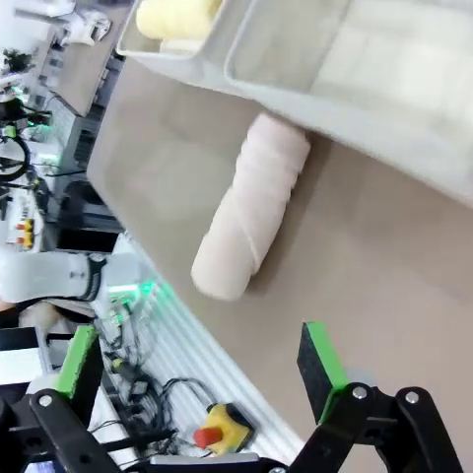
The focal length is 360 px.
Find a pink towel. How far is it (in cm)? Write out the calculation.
Pixel: (249, 207)
Edges: (214, 297), (286, 124)
Apparent size = sqrt((286 - 214)^2 + (297 - 124)^2) = 187 px
Actual size: about 20.9 cm
Distance from the camera = focal length * actual size / apparent size = 360 * 20.9 / 187 = 40.2 cm
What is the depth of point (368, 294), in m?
0.33
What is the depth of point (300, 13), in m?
0.35
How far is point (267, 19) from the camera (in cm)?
33.9
